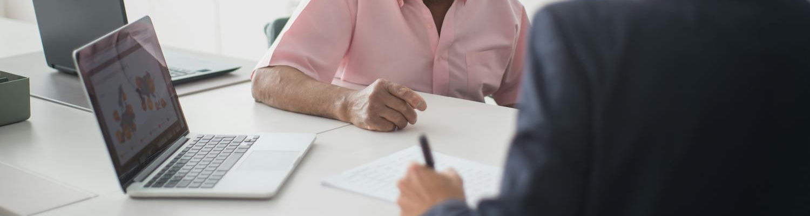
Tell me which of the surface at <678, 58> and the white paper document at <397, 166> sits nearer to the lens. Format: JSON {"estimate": "surface at <678, 58>"}
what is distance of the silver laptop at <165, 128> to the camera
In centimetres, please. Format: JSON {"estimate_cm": 176.2}
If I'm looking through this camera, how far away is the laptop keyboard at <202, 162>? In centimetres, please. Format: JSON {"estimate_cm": 171.7}
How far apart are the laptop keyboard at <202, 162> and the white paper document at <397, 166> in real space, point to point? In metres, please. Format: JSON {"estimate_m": 0.299}
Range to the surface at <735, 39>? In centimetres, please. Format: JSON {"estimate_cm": 121.3}
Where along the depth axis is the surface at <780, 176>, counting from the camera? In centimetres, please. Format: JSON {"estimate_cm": 127.1}
